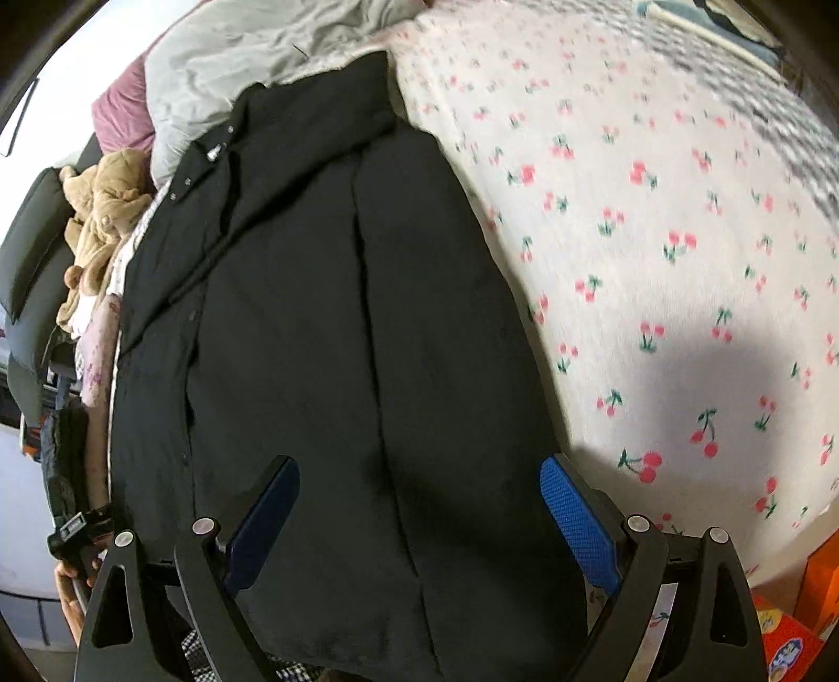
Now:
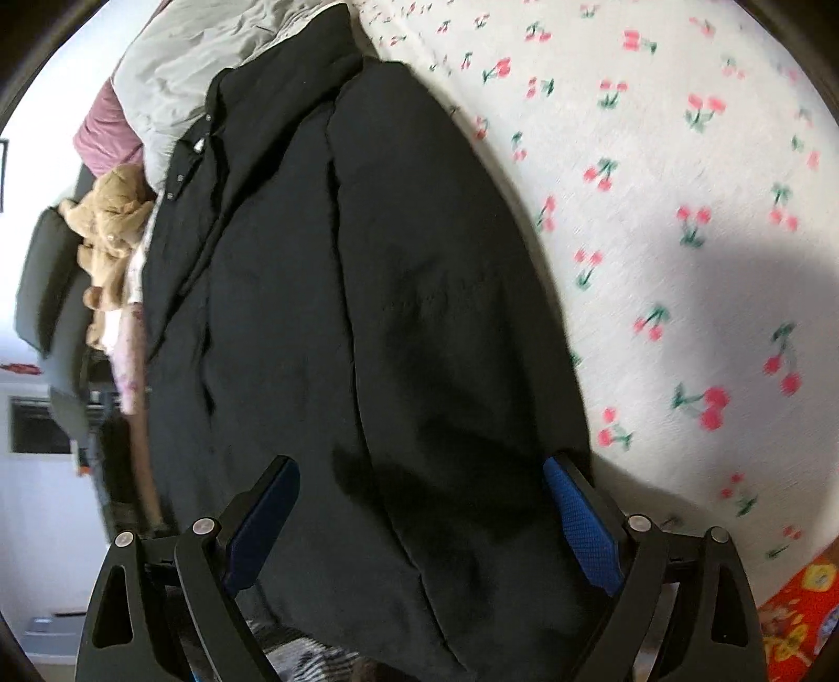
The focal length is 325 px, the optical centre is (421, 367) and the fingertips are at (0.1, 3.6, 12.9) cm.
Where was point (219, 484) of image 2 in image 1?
[190, 491]
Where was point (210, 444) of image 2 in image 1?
[184, 455]
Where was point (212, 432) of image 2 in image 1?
[189, 442]
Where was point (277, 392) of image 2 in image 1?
[273, 419]
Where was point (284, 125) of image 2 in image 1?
[312, 163]
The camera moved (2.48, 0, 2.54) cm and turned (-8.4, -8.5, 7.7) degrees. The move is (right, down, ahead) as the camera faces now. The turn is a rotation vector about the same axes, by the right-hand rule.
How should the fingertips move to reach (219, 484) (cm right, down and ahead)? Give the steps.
Same point in image 1: (190, 491)
Lens distortion: too large to triangulate
Estimated depth ≈ 24.2 cm
Right of the camera ≈ -18.5 cm
Down from the camera ≈ 10.7 cm
From the fingertips = (right, down, depth) - fingertips = (-18.5, 10.7, 24.2) - (0.1, 3.6, 12.9) = (-18.6, 7.1, 11.3) cm
Between the fingers? no
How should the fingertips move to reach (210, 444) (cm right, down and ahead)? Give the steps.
Same point in image 1: (184, 455)
Lens distortion: too large to triangulate
Estimated depth ≈ 25.4 cm
Right of the camera ≈ -19.9 cm
Down from the camera ≈ 7.3 cm
From the fingertips = (right, down, depth) - fingertips = (-19.9, 7.3, 25.4) - (0.1, 3.6, 12.9) = (-20.0, 3.7, 12.5) cm
Between the fingers? no
